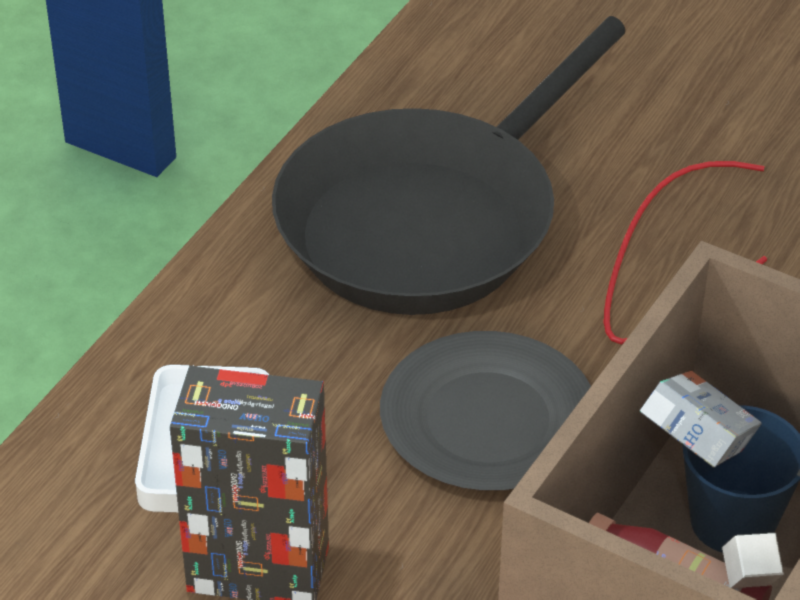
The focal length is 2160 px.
Query: Check if the box at [700, 417] is closer to camera than the pan at [424, 198].
Result: Yes.
Query: Check if the spot at [11, 81] is closer to camera than the cup at [744, 475].
Result: No.
Query: Check if the spot at [218, 169] is closer to camera than the spot at [658, 327].
Result: No.
